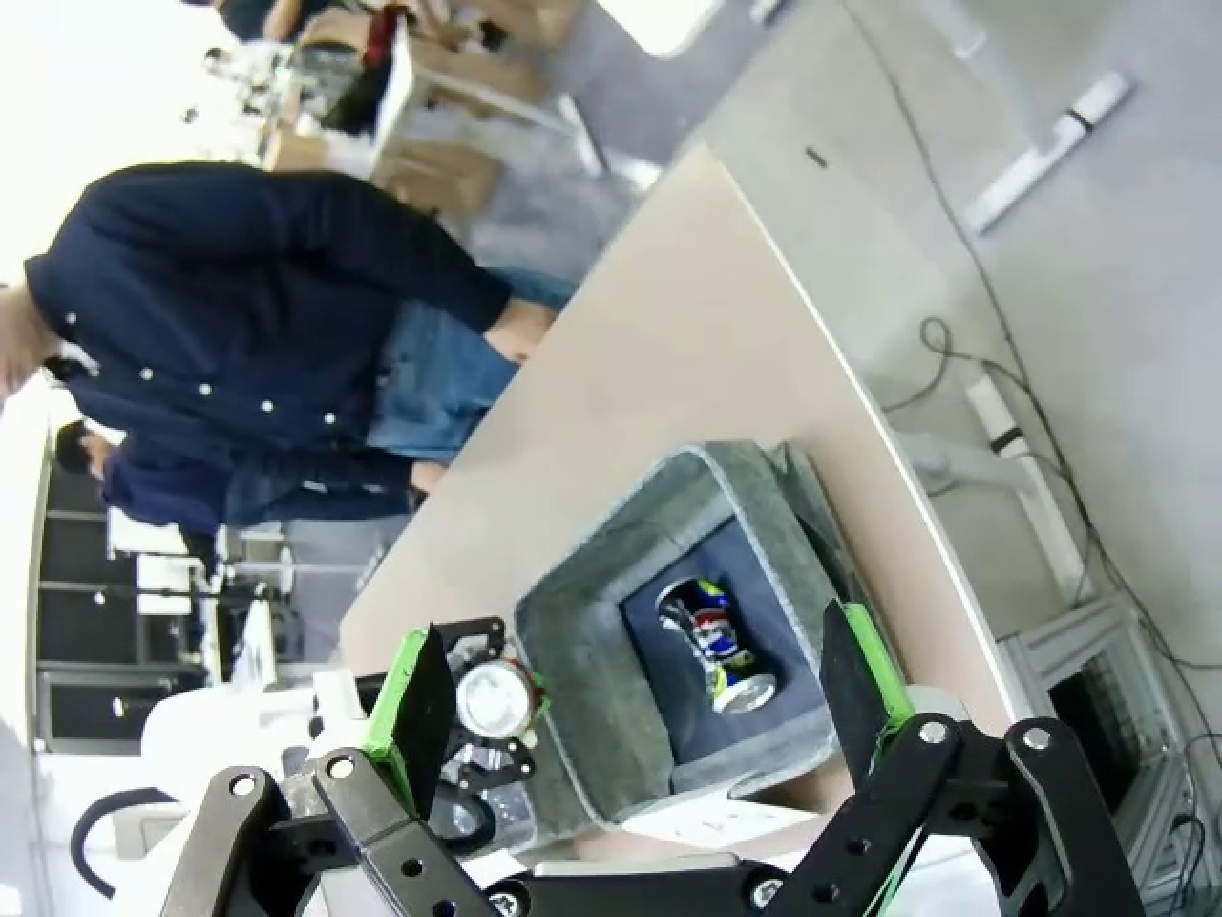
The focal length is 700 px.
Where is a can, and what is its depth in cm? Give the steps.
Location: (694, 610)
Edges: (677, 580), (755, 709)
Size in pixels = sqrt((755 - 677)**2 + (709 - 580)**2) = 151 px
Physical size ~ 11.9 cm
Distance = focal length * physical size / size in pixels = 700 * 11.9 / 151 = 55.2 cm
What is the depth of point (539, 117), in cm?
225.0
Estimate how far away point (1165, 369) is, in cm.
88.8
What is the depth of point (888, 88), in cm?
136.2
